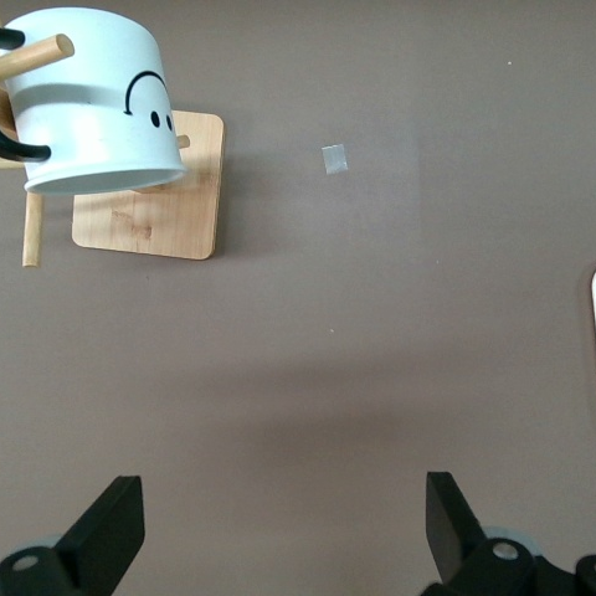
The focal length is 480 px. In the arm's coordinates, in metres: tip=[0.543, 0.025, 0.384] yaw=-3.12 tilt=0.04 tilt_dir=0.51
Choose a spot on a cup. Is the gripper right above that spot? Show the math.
Cup: at (92, 112)
Spot straight below the gripper: (321, 321)
Offset right in the image ≈ -0.113 m
Offset up in the image ≈ 0.156 m
Image right, in the arm's axes = (cos(yaw), sin(yaw)) = (cos(-3.12), sin(-3.12)) = (-1.000, -0.022)
Image up, in the arm's axes = (-sin(yaw), cos(yaw)) = (0.022, -1.000)
Move = offset right × image right + offset up × image up = -0.113 × (-1.000, -0.022) + 0.156 × (0.022, -1.000) = (0.116, -0.154) m
Goal = tip + move = (0.543, 0.025) + (0.116, -0.154) = (0.659, -0.129) m
Distance to move = √(0.116² + (-0.154)²) = 0.193 m
Lined up (within 0.02 m)? 0.193 ≥ 0.02, so no
